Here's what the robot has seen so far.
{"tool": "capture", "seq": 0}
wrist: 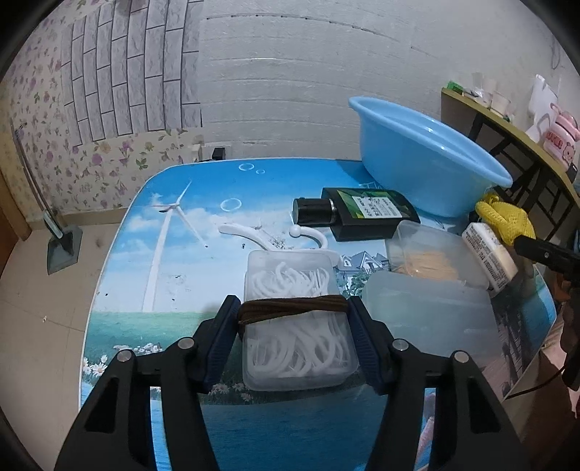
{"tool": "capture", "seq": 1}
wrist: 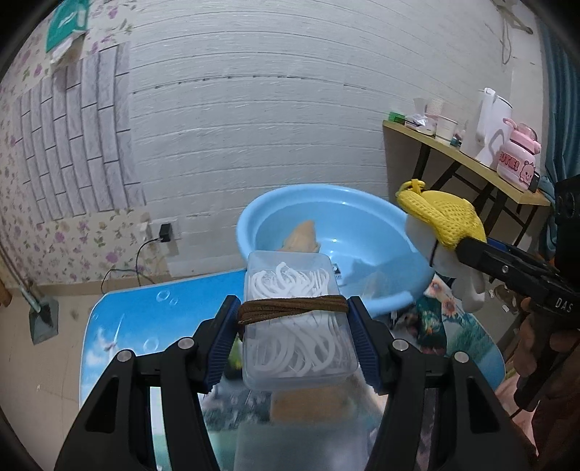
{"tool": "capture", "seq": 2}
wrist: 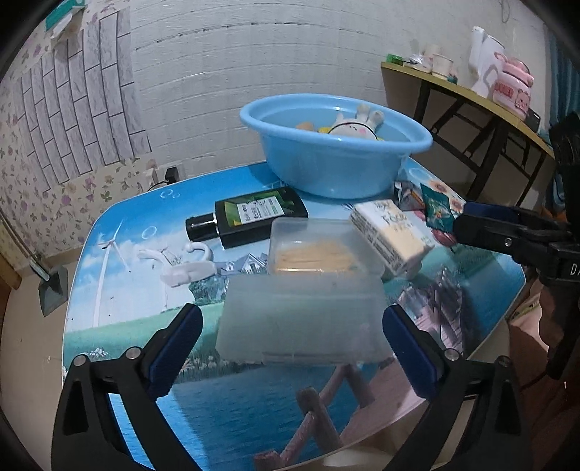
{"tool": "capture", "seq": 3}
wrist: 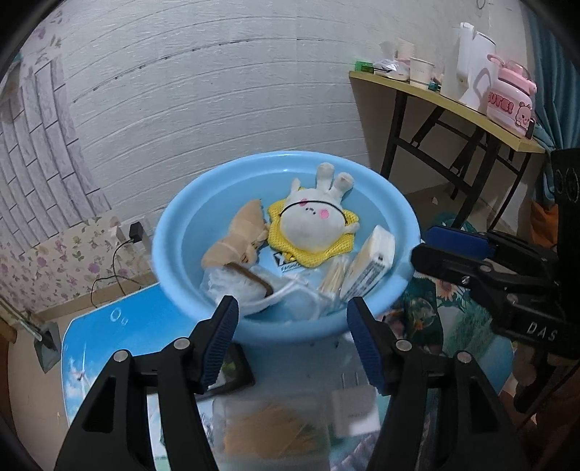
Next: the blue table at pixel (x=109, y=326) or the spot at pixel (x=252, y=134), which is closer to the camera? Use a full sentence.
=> The nearer to the camera, of the blue table at pixel (x=109, y=326) and the spot at pixel (x=252, y=134), is the blue table at pixel (x=109, y=326).
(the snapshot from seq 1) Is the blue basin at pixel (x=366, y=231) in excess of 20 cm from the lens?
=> Yes.
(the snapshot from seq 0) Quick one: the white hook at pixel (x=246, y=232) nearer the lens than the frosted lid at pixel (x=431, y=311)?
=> No.
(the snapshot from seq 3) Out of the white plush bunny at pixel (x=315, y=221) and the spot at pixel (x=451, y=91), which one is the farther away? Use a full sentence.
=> Comparing how far the white plush bunny at pixel (x=315, y=221) and the spot at pixel (x=451, y=91) are from the camera, the farther is the spot at pixel (x=451, y=91).
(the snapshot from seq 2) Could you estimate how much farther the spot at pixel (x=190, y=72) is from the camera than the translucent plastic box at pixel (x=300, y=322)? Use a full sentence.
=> Subtracting the depth of the translucent plastic box at pixel (x=300, y=322) from that of the spot at pixel (x=190, y=72) gives 36.6 cm.
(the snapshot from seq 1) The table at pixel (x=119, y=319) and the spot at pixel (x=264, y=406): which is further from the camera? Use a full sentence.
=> For the table at pixel (x=119, y=319) versus the spot at pixel (x=264, y=406), the deeper object is the table at pixel (x=119, y=319).
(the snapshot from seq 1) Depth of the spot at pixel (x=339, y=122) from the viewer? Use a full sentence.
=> The spot at pixel (x=339, y=122) is at a depth of 68.5 cm.
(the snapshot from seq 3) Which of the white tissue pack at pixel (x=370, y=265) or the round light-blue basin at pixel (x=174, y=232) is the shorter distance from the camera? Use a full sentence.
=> Between the white tissue pack at pixel (x=370, y=265) and the round light-blue basin at pixel (x=174, y=232), the one that comes first in depth is the white tissue pack.
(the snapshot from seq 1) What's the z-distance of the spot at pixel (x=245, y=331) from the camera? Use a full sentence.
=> The spot at pixel (x=245, y=331) appears at a camera distance of 9.6 cm.
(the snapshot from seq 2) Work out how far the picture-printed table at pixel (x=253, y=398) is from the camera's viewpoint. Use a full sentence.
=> Along the camera's viewing axis, the picture-printed table at pixel (x=253, y=398) is 12.1 cm out.
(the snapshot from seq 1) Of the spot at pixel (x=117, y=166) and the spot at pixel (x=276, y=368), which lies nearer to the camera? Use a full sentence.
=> Of the spot at pixel (x=117, y=166) and the spot at pixel (x=276, y=368), the one in front from the camera's view is the spot at pixel (x=276, y=368).
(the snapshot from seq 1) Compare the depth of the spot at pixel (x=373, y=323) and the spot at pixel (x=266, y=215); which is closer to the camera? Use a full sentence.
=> Between the spot at pixel (x=373, y=323) and the spot at pixel (x=266, y=215), the lens is nearest to the spot at pixel (x=373, y=323).
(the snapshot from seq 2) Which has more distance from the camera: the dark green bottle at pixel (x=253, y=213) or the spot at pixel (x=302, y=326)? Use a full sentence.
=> Of the spot at pixel (x=302, y=326) and the dark green bottle at pixel (x=253, y=213), the more remote from the camera is the dark green bottle at pixel (x=253, y=213).
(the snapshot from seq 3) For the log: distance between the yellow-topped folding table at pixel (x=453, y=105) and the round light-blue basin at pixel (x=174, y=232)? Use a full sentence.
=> A string stretched from the yellow-topped folding table at pixel (x=453, y=105) to the round light-blue basin at pixel (x=174, y=232) would measure 57.0 cm.
